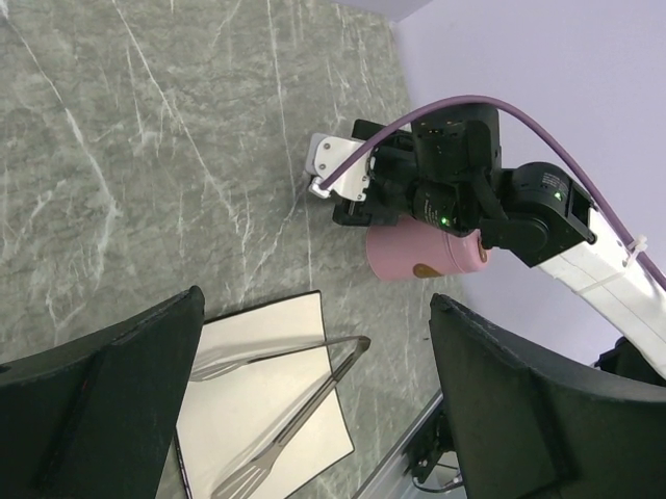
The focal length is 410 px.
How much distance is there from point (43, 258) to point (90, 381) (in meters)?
0.312

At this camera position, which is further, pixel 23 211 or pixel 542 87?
pixel 542 87

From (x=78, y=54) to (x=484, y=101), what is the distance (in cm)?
36.6

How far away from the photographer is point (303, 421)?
48.4 cm

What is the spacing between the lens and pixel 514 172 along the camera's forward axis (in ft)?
1.190

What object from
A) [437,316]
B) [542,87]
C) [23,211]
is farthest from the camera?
[542,87]

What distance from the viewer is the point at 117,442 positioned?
0.091 metres

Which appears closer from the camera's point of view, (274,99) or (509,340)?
(509,340)

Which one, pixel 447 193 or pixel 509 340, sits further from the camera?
pixel 447 193

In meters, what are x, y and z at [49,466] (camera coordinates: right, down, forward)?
(-0.049, 0.037, 0.070)

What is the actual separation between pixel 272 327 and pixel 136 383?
0.375 m

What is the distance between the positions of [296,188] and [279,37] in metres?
0.219

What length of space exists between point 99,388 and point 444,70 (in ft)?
2.888

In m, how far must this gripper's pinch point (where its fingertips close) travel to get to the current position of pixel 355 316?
0.463

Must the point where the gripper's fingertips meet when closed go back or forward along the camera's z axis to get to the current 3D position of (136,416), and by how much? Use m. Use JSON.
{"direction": "back", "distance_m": 0.049}

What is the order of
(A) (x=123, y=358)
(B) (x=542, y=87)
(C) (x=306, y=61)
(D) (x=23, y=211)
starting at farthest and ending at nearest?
(B) (x=542, y=87) → (C) (x=306, y=61) → (D) (x=23, y=211) → (A) (x=123, y=358)

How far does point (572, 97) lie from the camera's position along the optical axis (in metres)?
0.702

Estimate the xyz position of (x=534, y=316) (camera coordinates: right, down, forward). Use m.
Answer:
(0.426, 0.135, 0.850)

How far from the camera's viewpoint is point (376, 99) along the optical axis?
2.402ft

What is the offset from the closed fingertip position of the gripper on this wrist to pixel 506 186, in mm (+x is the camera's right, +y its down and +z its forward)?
(160, -76, 209)

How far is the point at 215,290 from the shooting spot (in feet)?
1.450

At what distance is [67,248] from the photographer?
34.3 centimetres

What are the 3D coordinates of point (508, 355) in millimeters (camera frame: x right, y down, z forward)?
(39, 22, 88)

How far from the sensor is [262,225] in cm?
50.2

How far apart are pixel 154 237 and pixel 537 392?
0.392 meters

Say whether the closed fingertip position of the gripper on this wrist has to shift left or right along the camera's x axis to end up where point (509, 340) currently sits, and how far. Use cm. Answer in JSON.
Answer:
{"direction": "right", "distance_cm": 4.9}

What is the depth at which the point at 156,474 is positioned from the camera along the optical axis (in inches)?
4.43
